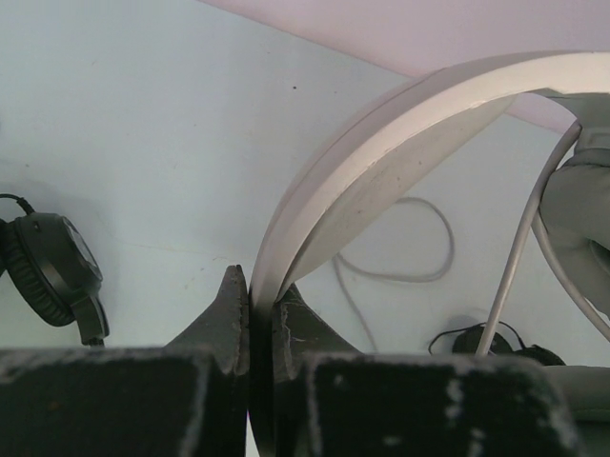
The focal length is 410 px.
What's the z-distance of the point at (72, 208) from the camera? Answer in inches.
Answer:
About 16.8 in.
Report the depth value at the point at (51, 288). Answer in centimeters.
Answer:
About 31.9 cm.
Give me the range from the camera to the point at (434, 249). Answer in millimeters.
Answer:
About 596 mm.
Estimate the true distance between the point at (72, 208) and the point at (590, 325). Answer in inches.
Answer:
About 29.3 in.
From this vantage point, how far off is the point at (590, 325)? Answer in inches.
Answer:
About 25.9 in.
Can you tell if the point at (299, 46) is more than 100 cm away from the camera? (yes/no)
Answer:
No.
